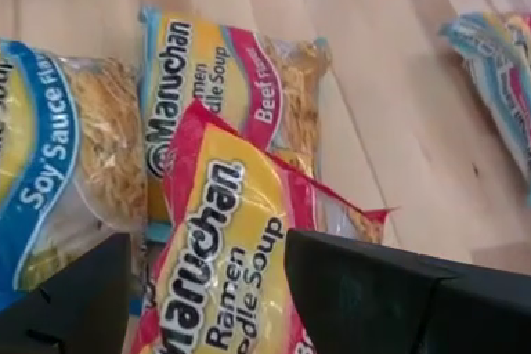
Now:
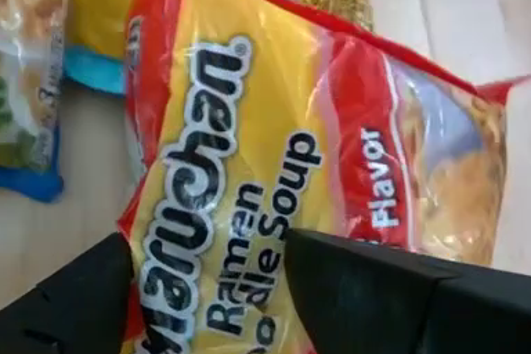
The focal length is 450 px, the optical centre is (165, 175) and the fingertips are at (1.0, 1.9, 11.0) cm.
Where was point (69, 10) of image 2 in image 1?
[148, 199]
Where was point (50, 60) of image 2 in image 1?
[142, 229]
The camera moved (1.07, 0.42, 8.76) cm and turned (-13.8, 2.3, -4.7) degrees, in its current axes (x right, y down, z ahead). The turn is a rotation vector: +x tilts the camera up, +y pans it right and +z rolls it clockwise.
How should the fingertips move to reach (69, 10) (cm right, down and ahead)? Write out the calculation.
In image 1: (148, 199)
Lens distortion: small
Without the rotation = (148, 199) rotated by (13.8, -2.3, 4.7) degrees = (132, 87)
Disparity in y = 87 - 10 = 77 px
Pixels from centre = 87 - 175 = -88 px
Depth = (focal length * move down - pixels from centre * move ahead) / disparity = (450 * 0.42 - (-88) * 8.76) / 77 = (189 - (-770.88)) / 77 = 959.88 / 77 = 12.5 cm
Right of the camera = (x - centre x) * depth / focal length = (69 - 165) * 12.5 / 450 = -2.7 cm
Down from the camera = (y - centre y) * depth / focal length = (10 - 175) * 12.5 / 450 = -4.6 cm
From the fingertips = (right, down, depth) - fingertips = (-2.7, -4.6, 12.5) - (1.0, 1.9, 11.0) = (-3.7, -6.5, 1.5) cm
Between the fingers? no
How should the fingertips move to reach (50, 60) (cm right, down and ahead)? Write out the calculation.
In image 1: (142, 229)
Lens distortion: small
Without the rotation = (142, 229) rotated by (13.8, -2.3, 4.7) degrees = (124, 117)
Disparity in x = 124 - 50 = 74 px
Pixels from centre = 124 - 165 = -41 px
Depth = (focal length * move right - pixels from centre * move ahead) / disparity = (450 * 1.07 - (-41) * 8.76) / 74 = (481.5 - (-359.16)) / 74 = 840.66 / 74 = 11.4 cm
Right of the camera = (x - centre x) * depth / focal length = (50 - 165) * 11.4 / 450 = -2.9 cm
Down from the camera = (y - centre y) * depth / focal length = (60 - 175) * 11.4 / 450 = -2.9 cm
From the fingertips = (right, down, depth) - fingertips = (-2.9, -2.9, 11.4) - (1.0, 1.9, 11.0) = (-3.9, -4.8, 0.4) cm
Between the fingers? no
